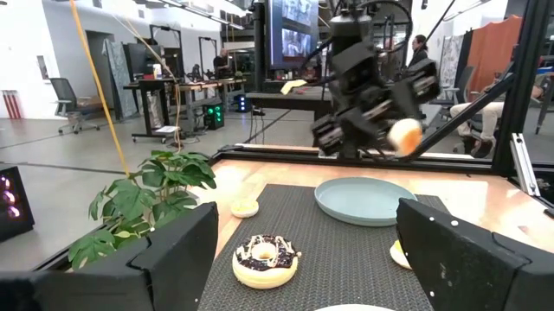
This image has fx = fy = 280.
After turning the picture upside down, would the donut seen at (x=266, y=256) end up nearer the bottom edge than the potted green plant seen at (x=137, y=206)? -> No.
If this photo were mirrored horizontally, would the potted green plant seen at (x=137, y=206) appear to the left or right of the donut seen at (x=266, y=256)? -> Right.
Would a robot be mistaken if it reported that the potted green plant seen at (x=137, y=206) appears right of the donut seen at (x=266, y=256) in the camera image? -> Yes.
